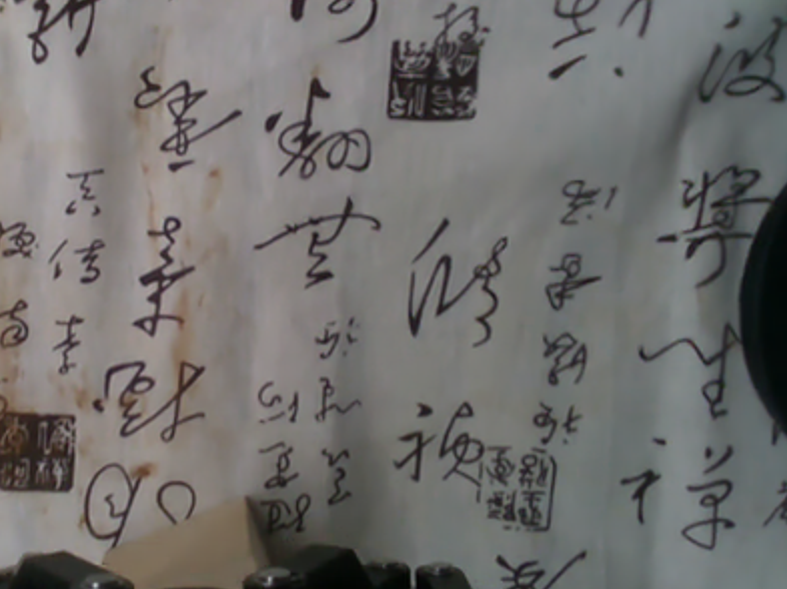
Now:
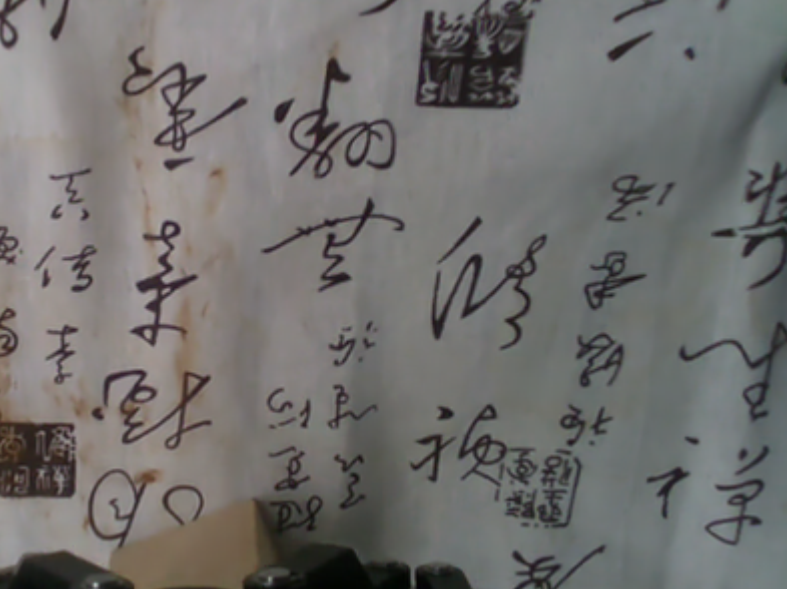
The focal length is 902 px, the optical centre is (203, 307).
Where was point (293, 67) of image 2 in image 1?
[281, 84]
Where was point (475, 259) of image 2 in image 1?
[445, 259]
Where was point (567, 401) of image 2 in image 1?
[538, 399]
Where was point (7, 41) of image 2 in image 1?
[38, 57]
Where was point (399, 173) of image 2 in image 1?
[374, 176]
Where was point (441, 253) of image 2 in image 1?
[414, 253]
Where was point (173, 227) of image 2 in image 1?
[174, 222]
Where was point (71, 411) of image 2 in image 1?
[73, 402]
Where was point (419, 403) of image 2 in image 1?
[400, 400]
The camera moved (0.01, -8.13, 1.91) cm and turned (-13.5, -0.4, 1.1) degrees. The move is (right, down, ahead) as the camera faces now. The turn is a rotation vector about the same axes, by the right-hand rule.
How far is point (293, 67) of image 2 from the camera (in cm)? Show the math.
Match in image 1: (281, 84)
Lens distortion: small
With the camera's turn undone = (281, 84) rotated by (13.5, 0.4, -1.1) degrees = (288, -162)
Parallax in y = -162 - 67 = -229 px
Pixels from centre = -162 - 307 = -469 px
Depth = (focal length * move down - pixels from centre * move ahead) / parallax = (902 * (-8.13) - (-469) * 1.91) / (-229) = (-7333.26 - (-895.79)) / (-229) = -6437.47 / (-229) = 28.1 cm
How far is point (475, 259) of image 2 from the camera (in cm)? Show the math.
Match in image 1: (445, 259)
Lens distortion: small
With the camera's turn undone = (445, 259) rotated by (13.5, 0.4, -1.1) degrees = (459, 34)
Parallax in y = 34 - 259 = -225 px
Pixels from centre = 34 - 307 = -273 px
Depth = (focal length * move down - pixels from centre * move ahead) / parallax = (902 * (-8.13) - (-273) * 1.91) / (-225) = (-7333.26 - (-521.43)) / (-225) = -6811.83 / (-225) = 30.3 cm
